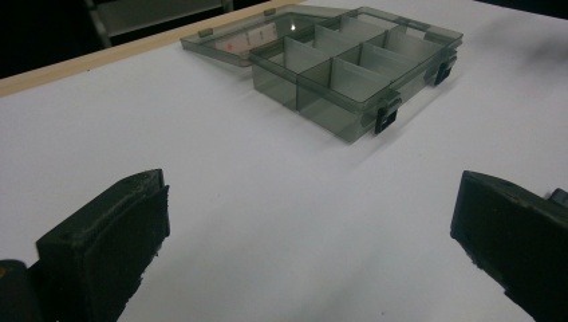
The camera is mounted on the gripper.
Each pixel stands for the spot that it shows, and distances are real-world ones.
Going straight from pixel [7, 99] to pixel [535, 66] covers 58.7 cm.
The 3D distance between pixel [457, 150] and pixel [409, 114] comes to 5.6 cm.
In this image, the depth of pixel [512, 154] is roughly 24.1 cm.
